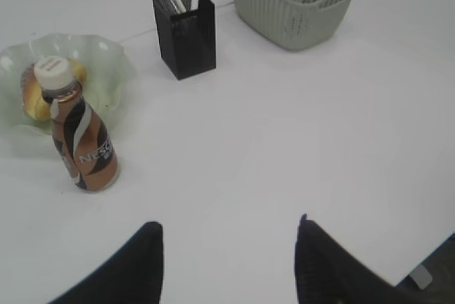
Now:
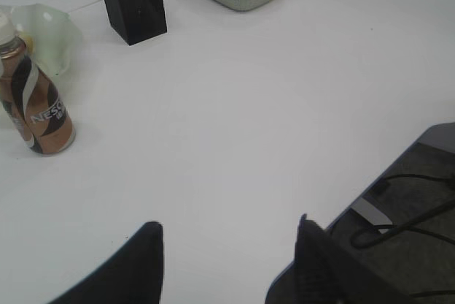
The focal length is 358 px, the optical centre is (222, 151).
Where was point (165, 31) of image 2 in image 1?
[214, 67]
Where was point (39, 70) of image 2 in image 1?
[92, 111]
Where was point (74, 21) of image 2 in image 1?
[127, 51]
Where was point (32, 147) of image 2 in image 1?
[77, 184]
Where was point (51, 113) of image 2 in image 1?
[99, 154]
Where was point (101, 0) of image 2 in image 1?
[154, 30]
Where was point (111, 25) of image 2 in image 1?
[162, 59]
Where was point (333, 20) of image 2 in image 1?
[390, 65]
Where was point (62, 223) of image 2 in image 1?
hidden
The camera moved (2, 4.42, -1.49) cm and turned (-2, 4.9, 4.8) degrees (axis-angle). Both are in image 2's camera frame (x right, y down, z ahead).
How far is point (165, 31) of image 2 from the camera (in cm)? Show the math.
Same point in image 1: (214, 67)
Lens distortion: small
Without the rotation = (214, 67) rotated by (2, -4.9, -4.8) degrees = (175, 55)
Parallax in y = 55 − 31 = 24 px
Pixels from centre = 55 − 151 = -96 px
Depth = (focal length × move down − pixels from centre × move ahead) / parallax = (358 × 4.42 − (-96) × (-1.49)) / 24 = (1582.36 − 143.04) / 24 = 1439.32 / 24 = 60.0 cm
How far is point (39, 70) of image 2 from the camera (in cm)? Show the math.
Same point in image 1: (92, 111)
Lens distortion: small
Without the rotation = (92, 111) rotated by (2, -4.9, -4.8) degrees = (52, 109)
Parallax in y = 109 − 70 = 39 px
Pixels from centre = 109 − 151 = -42 px
Depth = (focal length × move down − pixels from centre × move ahead) / parallax = (358 × 4.42 − (-42) × (-1.49)) / 39 = (1582.36 − 62.58) / 39 = 1519.78 / 39 = 39.0 cm
